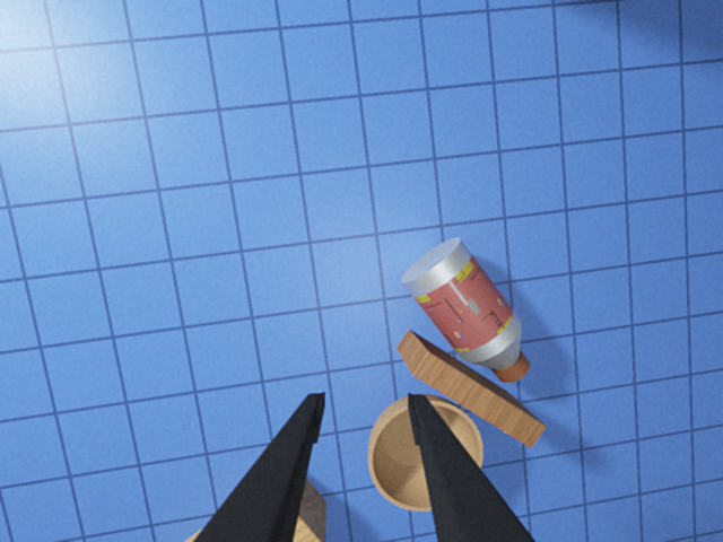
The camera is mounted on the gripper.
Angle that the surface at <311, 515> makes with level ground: 90 deg
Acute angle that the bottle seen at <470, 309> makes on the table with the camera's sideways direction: 52 deg
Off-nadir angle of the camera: 7 deg
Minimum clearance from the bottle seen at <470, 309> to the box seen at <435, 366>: 0.5 centimetres
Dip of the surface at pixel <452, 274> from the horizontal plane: 3 deg
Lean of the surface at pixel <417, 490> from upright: 16 deg
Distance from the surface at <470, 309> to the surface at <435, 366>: 5.0 centimetres
